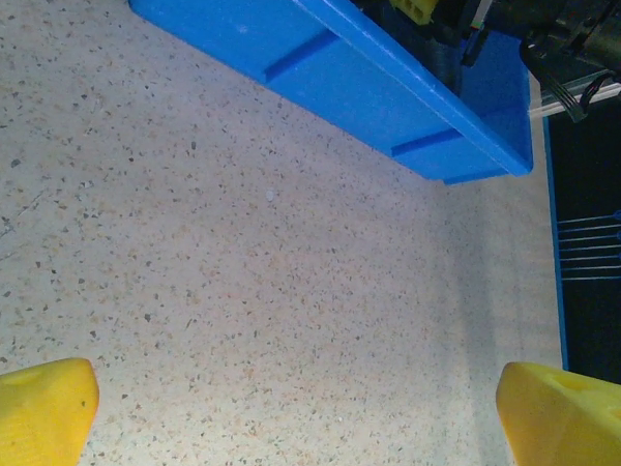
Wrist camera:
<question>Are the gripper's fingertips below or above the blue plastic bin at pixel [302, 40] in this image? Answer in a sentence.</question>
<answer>The gripper's fingertips appear below the blue plastic bin at pixel [302, 40] in the image.</answer>
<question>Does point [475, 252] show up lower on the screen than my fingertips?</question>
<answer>No.</answer>
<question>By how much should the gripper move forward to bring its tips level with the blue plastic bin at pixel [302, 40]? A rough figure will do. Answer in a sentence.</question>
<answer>Along the tool axis, the blue plastic bin at pixel [302, 40] sits beyond the tool tip by 19 centimetres.</answer>
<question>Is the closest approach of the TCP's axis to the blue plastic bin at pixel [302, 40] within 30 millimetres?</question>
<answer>no</answer>
